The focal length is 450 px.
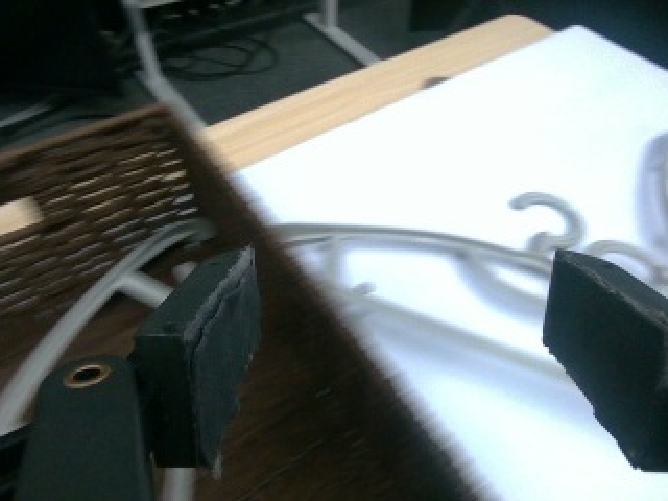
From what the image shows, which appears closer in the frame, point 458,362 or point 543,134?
point 458,362

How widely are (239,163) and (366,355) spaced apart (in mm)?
308

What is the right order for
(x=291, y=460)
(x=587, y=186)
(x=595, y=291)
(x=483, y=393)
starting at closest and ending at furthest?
(x=595, y=291) → (x=291, y=460) → (x=483, y=393) → (x=587, y=186)

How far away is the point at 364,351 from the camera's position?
0.579ft

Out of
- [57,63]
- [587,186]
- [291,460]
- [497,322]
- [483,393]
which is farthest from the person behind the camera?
[57,63]

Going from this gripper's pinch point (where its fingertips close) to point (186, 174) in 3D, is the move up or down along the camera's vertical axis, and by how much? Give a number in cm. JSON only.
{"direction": "up", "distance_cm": 5.7}

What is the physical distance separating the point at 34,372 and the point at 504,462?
0.923 ft

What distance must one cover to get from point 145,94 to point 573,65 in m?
1.438

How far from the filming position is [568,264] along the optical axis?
0.289 feet

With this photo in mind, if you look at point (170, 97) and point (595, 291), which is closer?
point (595, 291)

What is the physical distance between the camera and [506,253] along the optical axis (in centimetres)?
34.8

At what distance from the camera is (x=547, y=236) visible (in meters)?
0.360

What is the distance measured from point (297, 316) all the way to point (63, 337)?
0.156 metres

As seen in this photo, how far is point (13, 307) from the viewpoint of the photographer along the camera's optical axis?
0.303 metres

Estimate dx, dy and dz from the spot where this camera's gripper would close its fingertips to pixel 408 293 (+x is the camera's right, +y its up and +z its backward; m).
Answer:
(0.038, -0.026, -0.224)

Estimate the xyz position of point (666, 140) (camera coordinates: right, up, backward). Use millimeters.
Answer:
(334, 110, -430)

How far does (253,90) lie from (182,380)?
5.595 ft

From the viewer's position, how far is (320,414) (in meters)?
0.275

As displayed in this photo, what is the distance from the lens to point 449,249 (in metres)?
0.361

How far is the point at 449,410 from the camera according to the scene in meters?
0.281

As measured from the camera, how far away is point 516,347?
12.13 inches

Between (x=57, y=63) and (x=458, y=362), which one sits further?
(x=57, y=63)

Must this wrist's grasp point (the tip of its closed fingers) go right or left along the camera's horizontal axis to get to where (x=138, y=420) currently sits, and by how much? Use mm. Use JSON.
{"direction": "left", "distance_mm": 42}

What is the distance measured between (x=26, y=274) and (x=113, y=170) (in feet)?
0.289

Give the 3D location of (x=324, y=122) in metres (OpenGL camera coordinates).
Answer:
(-0.009, 0.138, -0.489)

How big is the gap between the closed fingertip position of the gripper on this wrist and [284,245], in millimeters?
108

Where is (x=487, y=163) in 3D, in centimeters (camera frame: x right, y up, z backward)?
(14.9, 8.4, -42.7)
